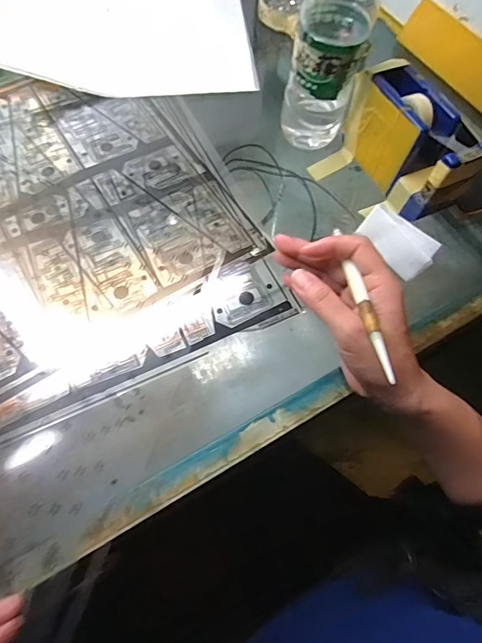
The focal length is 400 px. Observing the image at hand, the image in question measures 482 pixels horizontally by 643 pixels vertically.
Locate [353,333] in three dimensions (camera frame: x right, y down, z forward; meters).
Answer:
(0.075, 0.007, 0.271)

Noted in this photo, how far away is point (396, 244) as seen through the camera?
0.354 m

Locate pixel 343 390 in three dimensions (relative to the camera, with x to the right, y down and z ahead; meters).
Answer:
(0.082, 0.055, 0.328)

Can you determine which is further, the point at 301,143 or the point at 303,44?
the point at 301,143

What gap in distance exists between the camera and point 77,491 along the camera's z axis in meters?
0.271

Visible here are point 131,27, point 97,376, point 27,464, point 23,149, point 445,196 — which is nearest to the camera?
point 27,464

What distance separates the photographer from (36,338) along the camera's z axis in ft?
1.066

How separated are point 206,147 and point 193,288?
17.5 cm

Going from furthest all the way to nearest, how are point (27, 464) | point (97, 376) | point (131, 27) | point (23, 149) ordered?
point (131, 27) > point (23, 149) > point (97, 376) > point (27, 464)

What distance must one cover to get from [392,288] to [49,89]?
17.48 inches

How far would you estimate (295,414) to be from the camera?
31.8 cm

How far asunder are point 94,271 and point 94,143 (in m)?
0.164

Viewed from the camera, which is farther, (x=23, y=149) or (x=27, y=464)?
(x=23, y=149)

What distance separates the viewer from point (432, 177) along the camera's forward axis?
1.119ft

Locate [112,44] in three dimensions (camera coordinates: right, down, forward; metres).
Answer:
(-0.158, -0.341, 0.467)

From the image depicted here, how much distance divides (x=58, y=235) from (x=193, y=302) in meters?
0.148

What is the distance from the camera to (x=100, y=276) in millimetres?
351

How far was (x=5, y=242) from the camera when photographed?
36.0 cm

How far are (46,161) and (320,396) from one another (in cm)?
36.2

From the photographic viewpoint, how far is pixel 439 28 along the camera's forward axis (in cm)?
48.8

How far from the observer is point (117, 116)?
1.427ft

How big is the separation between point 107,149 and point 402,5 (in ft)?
1.463
